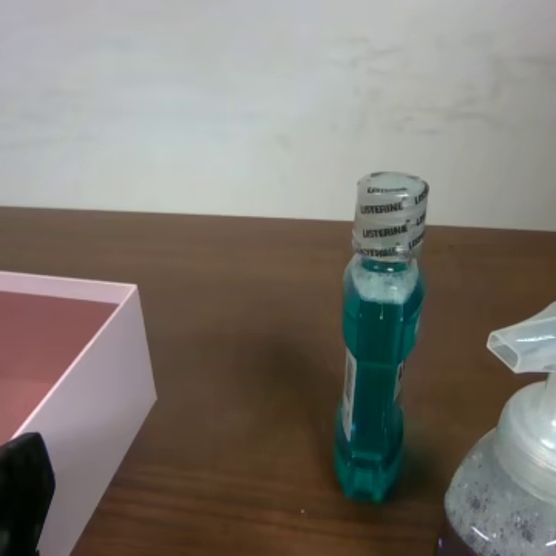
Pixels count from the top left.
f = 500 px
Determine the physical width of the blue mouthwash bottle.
I'd say 3.1 centimeters.

